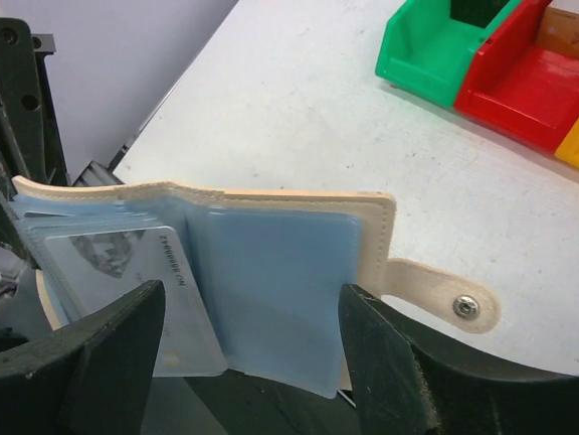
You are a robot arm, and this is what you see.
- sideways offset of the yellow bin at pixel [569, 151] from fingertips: Right: 12.5 inches
